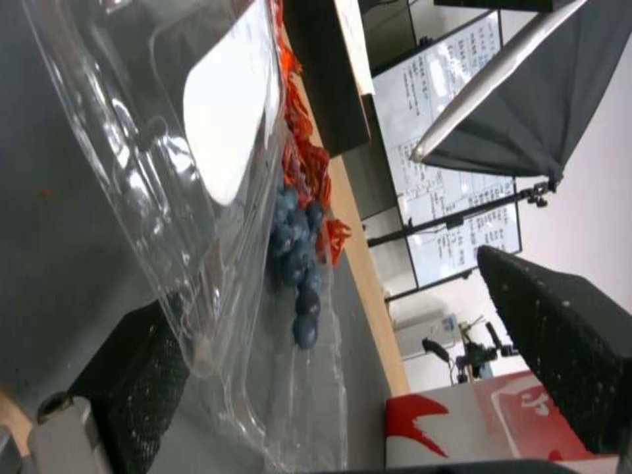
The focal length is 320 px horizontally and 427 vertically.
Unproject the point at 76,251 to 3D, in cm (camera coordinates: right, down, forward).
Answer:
(-8.4, 0.3, 11.2)

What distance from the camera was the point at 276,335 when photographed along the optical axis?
23.2cm

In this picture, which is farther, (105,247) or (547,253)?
(547,253)

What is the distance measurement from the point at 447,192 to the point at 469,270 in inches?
23.18

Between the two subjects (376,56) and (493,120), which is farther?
(376,56)

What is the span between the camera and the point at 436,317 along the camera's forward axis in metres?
3.002

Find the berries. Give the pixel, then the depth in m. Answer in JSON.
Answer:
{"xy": [297, 264], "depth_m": 0.238}

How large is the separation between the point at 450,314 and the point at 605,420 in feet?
10.377

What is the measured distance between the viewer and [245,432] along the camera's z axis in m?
0.175

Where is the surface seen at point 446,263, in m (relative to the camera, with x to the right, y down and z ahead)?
(1.096, 0.150, 2.684)

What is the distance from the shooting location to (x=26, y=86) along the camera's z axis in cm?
10.8

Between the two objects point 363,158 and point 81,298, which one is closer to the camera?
point 81,298

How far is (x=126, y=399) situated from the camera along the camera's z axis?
70 mm

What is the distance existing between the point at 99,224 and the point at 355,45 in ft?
1.621

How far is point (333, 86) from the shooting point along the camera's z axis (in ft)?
1.642

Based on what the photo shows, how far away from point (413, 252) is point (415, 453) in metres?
2.358

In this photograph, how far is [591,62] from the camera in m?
0.856

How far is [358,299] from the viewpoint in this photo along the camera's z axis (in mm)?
523
